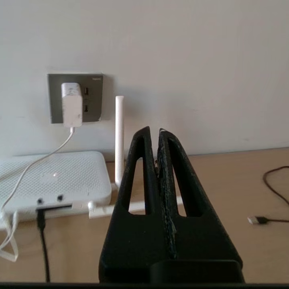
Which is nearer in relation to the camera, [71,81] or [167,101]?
[71,81]

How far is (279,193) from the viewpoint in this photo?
0.55m

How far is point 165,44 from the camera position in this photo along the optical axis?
0.46 meters

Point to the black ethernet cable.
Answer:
(43,236)

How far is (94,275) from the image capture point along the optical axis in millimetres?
349

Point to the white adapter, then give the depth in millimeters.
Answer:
(72, 104), 422 millimeters

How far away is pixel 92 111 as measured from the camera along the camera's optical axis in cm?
48.4

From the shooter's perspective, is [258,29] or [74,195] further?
[258,29]

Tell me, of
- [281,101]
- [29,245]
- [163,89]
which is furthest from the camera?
[281,101]

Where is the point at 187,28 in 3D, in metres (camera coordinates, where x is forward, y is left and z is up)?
(0.452, -0.073, 0.199)

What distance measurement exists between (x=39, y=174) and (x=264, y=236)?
401mm

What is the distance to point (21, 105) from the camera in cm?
44.3

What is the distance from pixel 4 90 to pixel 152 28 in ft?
0.88

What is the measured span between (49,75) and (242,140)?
459 millimetres

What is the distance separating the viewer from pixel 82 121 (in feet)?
1.60

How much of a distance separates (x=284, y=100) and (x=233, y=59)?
18.8 centimetres

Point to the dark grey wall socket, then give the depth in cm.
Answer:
(95, 86), 45.7 cm

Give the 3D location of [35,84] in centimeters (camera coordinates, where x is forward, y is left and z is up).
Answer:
(43.0, 18.4, 10.2)

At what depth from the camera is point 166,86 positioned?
50.2cm

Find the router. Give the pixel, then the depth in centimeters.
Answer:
(51, 178), 43.5 centimeters

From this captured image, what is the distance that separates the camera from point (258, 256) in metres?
0.41
